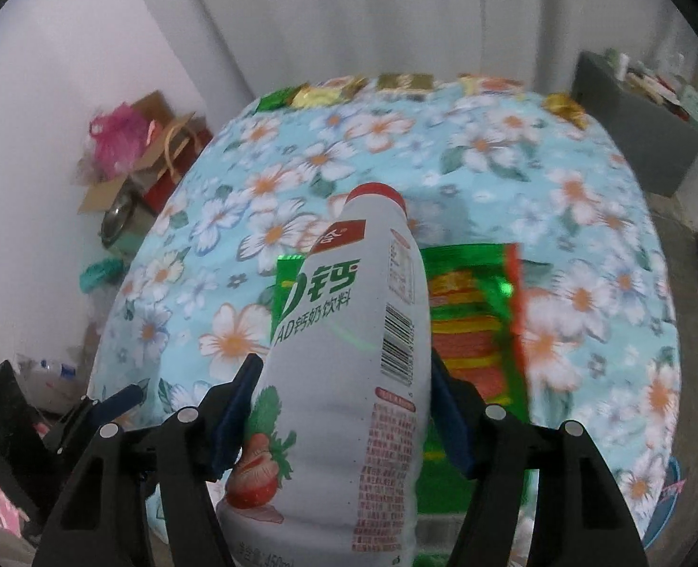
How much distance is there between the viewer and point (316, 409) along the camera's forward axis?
2.77 inches

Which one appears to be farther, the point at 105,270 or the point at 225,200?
the point at 105,270

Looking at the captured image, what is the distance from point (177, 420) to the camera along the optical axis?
0.07 m

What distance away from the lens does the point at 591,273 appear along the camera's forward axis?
0.563ft

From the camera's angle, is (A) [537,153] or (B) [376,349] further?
(A) [537,153]

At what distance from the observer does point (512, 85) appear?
0.957 feet

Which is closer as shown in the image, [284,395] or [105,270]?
[284,395]

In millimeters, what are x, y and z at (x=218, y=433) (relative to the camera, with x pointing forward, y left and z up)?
(66, 35, -41)

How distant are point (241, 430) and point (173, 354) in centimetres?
18.2

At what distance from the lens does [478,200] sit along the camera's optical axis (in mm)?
218

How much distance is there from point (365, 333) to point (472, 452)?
0.152 feet

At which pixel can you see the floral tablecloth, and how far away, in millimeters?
(580, 256), 180 millimeters

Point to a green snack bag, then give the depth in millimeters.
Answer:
(480,313), 178 millimeters

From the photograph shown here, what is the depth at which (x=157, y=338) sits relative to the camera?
226 millimetres

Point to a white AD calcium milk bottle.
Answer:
(343, 398)

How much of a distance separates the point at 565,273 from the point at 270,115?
0.40m

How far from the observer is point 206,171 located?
1.065ft

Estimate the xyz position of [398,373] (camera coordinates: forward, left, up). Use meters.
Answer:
(0.082, -0.014, -0.026)

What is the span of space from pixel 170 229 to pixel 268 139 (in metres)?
0.16

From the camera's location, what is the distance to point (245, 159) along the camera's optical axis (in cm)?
30.8
